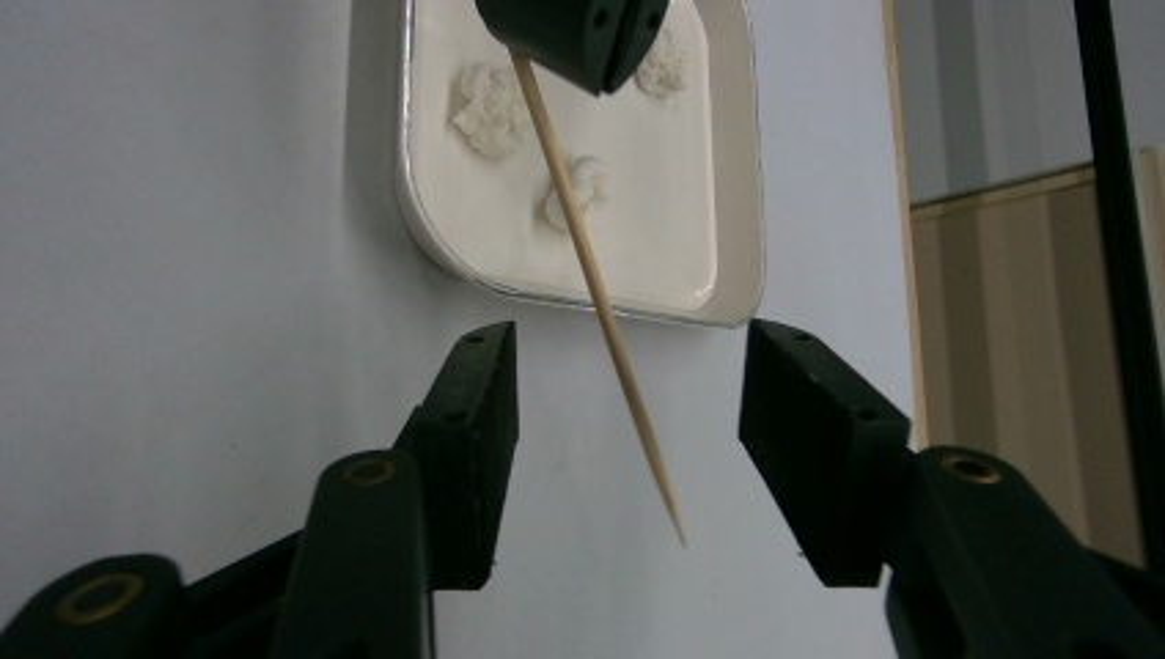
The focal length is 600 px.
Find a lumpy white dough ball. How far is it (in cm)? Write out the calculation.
Pixel: (495, 127)
Endpoints: (489, 154), (500, 67)
Apparent span = √((500 − 489)² + (154 − 67)²) = 88 px
Real span ≈ 2.2 cm
Depth = focal length × real span / apparent span = 600 × 2.2 / 88 = 15.0 cm
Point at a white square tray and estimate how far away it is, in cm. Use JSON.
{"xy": [677, 229], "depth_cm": 21.9}
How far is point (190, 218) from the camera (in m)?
0.112
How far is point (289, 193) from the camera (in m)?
0.126
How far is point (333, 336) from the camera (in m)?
0.129
